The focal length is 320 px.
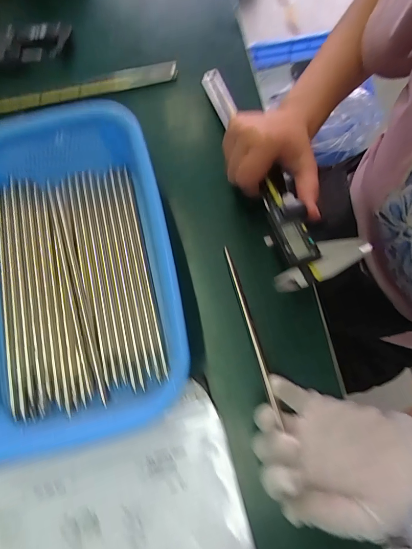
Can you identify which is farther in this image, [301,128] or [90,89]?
[90,89]

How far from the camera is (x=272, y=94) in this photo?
799 mm

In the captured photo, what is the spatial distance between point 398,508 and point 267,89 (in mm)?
861

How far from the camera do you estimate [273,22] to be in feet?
4.80

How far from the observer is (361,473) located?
22.8 cm

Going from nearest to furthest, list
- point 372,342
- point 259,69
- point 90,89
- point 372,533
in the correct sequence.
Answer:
point 372,533 < point 90,89 < point 372,342 < point 259,69

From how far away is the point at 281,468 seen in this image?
22.9 cm

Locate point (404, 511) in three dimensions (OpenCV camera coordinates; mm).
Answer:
(136, 162, 217)

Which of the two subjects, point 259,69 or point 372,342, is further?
point 259,69

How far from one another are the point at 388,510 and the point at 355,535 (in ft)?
0.09

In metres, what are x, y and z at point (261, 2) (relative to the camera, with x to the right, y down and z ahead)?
(0.242, -1.189, 1.384)

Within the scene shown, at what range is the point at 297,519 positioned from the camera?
0.697 feet

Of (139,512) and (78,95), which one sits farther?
(78,95)

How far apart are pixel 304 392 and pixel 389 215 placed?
0.554ft

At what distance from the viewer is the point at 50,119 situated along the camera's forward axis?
1.000 ft

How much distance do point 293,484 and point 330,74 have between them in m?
0.37

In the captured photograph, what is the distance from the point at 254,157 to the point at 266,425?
0.22 m

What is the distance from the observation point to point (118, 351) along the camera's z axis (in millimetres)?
311

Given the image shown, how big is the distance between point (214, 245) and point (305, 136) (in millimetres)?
137

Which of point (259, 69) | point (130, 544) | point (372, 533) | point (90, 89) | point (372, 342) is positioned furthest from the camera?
point (259, 69)

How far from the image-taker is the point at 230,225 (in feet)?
1.12

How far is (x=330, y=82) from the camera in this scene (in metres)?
0.32

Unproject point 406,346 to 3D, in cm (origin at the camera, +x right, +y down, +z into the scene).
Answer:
(27.3, 9.8, 43.3)
